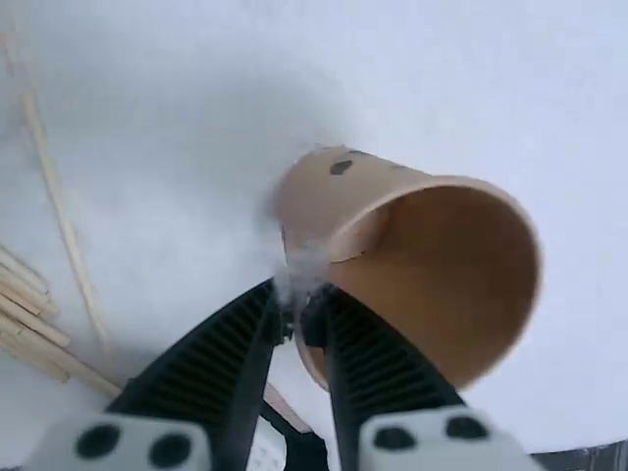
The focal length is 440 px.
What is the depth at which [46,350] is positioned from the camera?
24.1 cm

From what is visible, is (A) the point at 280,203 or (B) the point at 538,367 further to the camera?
(B) the point at 538,367

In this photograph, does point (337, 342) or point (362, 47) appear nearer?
point (337, 342)

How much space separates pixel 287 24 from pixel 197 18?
0.124 feet

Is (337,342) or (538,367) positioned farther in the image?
(538,367)

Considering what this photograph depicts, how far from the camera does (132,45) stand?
192mm

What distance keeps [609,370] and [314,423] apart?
0.17m

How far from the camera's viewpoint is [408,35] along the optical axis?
19.1 cm

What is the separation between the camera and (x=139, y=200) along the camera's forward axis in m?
0.22

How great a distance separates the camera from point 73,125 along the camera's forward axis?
0.668ft

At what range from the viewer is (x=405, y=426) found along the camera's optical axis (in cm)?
7.9

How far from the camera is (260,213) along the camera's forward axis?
0.22 m

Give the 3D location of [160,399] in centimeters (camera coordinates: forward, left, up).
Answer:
(8.6, 3.1, -3.2)

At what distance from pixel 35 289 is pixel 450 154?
22.1cm

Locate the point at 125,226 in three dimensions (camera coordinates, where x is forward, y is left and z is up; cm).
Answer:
(22.1, 9.9, 0.5)

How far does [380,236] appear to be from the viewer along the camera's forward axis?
0.23m

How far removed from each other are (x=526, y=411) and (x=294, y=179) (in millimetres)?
197
